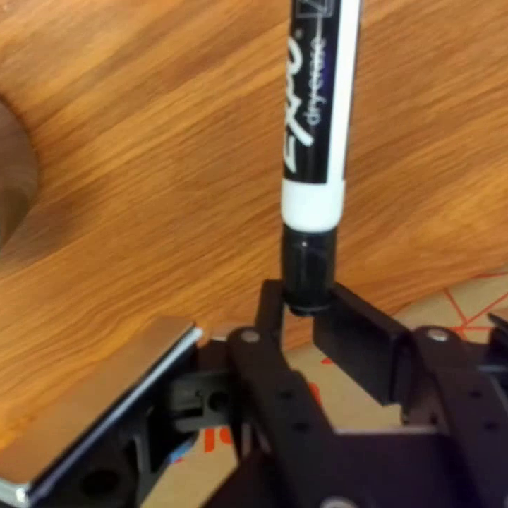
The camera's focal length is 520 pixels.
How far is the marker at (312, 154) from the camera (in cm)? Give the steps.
True size ≈ 1.6 cm
Edges: (284, 152), (345, 157)
Size in pixels = √((345 - 284)² + (157 - 152)²) = 61 px
Distance = focal length · true size / size in pixels = 520 · 1.6 / 61 = 13.6 cm
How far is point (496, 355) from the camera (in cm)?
12.2
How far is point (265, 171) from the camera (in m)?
0.264
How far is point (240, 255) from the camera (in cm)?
28.9
